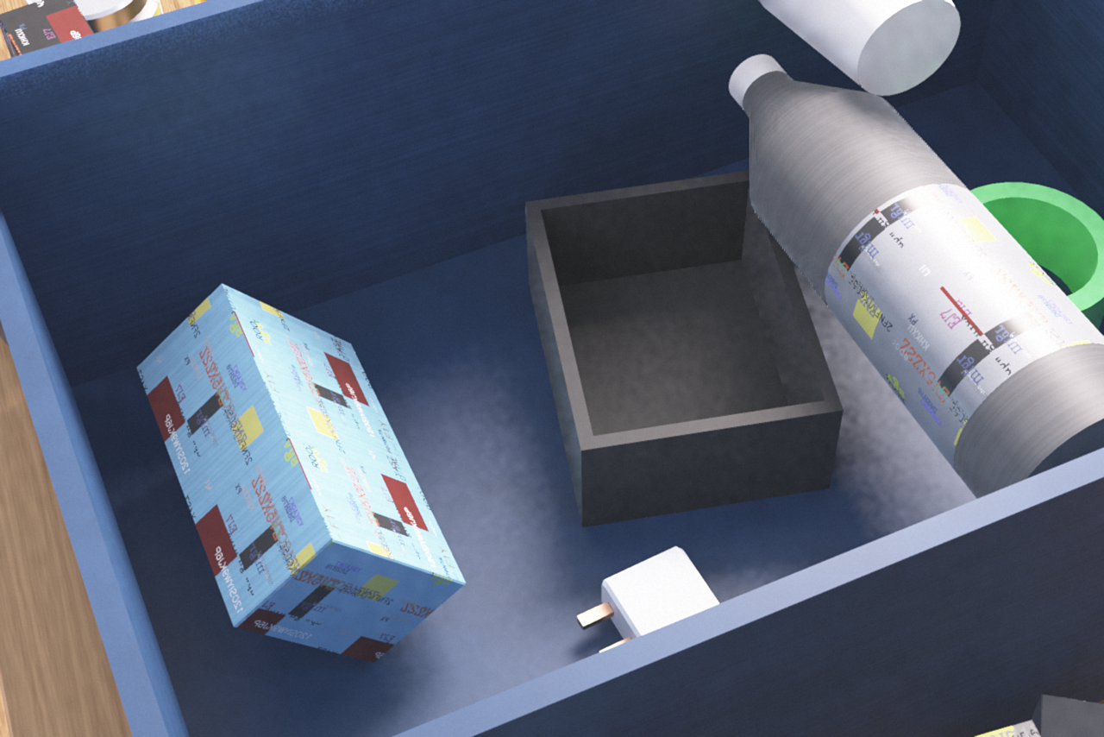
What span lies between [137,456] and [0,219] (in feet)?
0.610

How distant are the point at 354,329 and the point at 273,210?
0.297 feet

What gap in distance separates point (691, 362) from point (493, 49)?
19.9cm

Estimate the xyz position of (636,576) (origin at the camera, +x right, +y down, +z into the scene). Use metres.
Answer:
(0.041, 0.100, 0.831)

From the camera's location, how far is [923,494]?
88.6 centimetres

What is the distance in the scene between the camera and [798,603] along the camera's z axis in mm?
599

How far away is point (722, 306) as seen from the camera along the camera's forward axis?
96.4 cm

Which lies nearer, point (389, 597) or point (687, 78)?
point (389, 597)

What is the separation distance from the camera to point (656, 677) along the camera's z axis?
1.953ft

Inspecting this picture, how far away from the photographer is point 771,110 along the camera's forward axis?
2.901 feet

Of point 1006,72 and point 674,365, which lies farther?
point 1006,72

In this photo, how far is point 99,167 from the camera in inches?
33.02

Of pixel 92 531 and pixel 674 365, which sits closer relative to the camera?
pixel 92 531

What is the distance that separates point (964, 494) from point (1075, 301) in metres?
0.118

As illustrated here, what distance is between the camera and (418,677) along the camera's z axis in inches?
32.55

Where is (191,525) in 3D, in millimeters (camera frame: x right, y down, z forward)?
(-185, 80, 884)

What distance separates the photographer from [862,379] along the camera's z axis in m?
0.933
